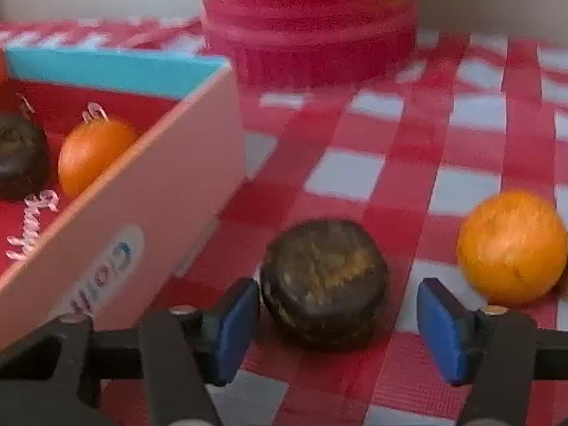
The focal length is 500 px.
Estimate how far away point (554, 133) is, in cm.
23.6
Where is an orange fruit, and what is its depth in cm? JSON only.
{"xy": [94, 154], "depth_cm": 18.9}
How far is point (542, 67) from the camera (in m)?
0.32
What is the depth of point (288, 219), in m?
0.20
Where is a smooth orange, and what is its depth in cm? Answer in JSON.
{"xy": [513, 247], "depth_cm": 14.6}
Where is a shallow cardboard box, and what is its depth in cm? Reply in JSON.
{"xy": [165, 186], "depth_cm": 16.1}
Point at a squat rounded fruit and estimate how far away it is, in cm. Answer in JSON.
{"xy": [325, 284], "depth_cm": 14.6}
